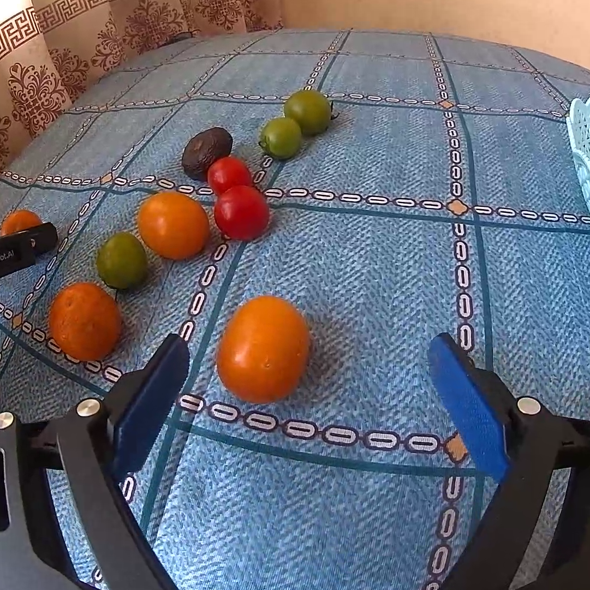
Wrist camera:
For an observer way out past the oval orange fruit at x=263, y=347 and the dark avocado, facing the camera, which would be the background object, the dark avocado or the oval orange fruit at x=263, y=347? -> The oval orange fruit.
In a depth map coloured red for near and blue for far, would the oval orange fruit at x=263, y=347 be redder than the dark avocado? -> Yes.
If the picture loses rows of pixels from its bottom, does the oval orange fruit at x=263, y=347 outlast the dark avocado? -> No.
